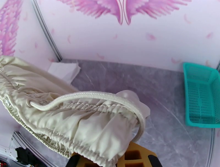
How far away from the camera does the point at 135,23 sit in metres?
0.51

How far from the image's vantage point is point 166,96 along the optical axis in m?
0.54

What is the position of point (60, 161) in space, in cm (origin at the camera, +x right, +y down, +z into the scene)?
(-24.8, 36.5, 40.4)

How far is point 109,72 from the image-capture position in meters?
0.71

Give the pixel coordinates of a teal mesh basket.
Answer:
(202, 96)

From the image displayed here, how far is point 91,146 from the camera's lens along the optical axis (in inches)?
2.37

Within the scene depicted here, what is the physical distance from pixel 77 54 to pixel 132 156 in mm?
853

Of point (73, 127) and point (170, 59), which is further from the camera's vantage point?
point (170, 59)

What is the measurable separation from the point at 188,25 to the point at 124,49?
0.40 meters

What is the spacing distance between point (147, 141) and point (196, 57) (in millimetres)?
512

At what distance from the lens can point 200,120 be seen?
415 mm

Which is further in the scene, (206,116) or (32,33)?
(32,33)

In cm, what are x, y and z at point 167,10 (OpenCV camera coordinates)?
(24.0, -32.8, 39.1)

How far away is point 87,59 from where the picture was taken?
83.2 cm

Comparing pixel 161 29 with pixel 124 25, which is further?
pixel 124 25

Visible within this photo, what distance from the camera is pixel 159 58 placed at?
623 millimetres

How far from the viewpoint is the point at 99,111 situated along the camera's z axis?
0.08 m

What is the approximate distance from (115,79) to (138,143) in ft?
1.23
